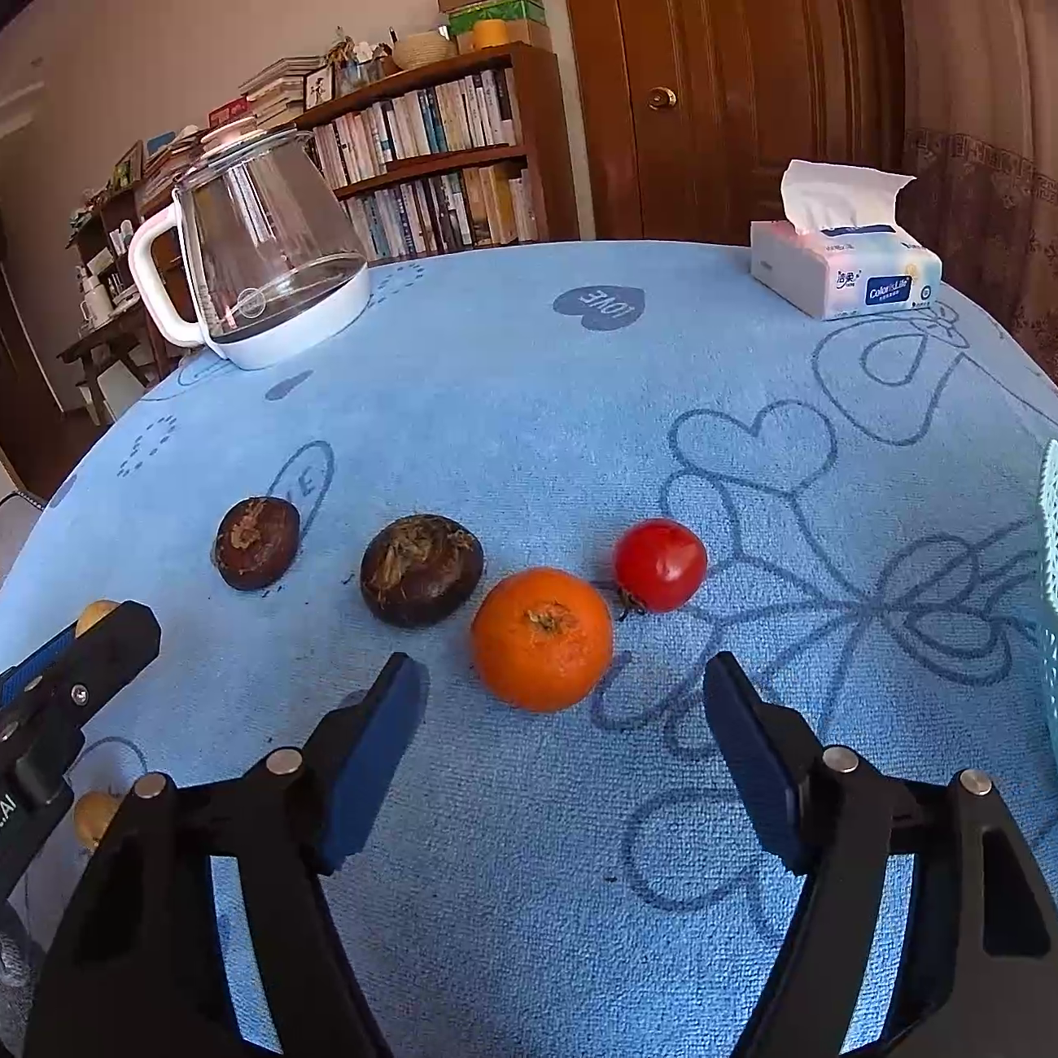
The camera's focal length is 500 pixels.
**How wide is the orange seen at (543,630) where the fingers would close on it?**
3.6 centimeters

